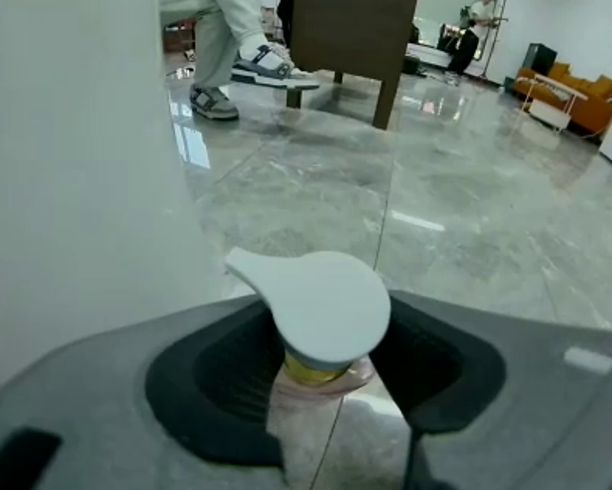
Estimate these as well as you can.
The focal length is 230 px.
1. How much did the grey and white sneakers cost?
Can't tell from the photo
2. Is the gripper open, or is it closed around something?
Closed around an object
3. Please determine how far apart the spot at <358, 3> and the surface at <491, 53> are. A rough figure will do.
4519 millimeters
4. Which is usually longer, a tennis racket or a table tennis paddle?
A tennis racket is usually longer than a table tennis paddle.
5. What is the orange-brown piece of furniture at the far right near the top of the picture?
It looks like a sofa with cushions on it.
